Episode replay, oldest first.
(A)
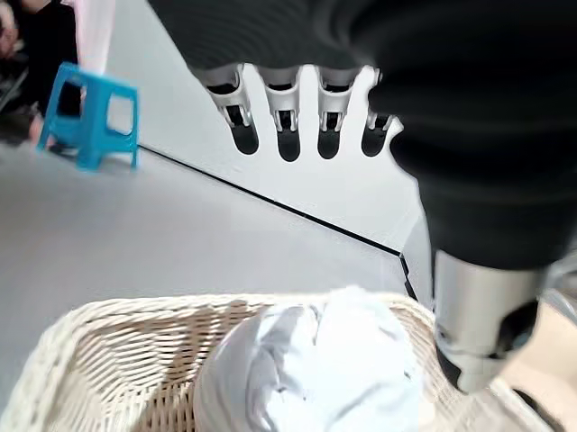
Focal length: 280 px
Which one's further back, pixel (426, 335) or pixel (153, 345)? Pixel (426, 335).
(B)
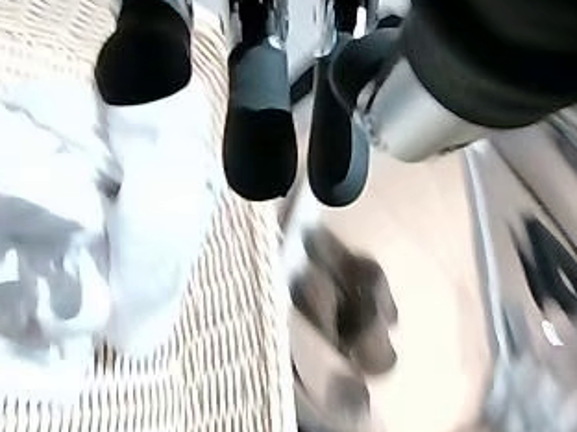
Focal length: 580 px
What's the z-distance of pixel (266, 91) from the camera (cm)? 12.9cm.
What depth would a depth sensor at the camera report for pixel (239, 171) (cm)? 13.1cm.
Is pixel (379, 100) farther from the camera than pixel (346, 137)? No.
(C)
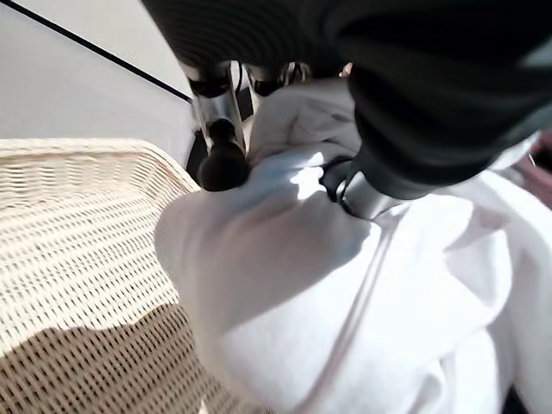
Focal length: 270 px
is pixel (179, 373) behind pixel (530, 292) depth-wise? Yes.
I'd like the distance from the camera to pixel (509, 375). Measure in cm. 12.7cm.
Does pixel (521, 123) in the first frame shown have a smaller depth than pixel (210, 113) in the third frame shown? Yes.
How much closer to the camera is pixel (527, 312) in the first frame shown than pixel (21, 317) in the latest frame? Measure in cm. 15.3cm.
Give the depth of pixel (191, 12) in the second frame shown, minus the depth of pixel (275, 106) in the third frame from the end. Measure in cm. -3.2cm.
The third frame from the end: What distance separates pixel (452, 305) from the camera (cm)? 8.1cm.
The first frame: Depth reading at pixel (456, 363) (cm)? 9.3cm.
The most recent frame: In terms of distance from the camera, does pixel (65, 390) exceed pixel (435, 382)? Yes.
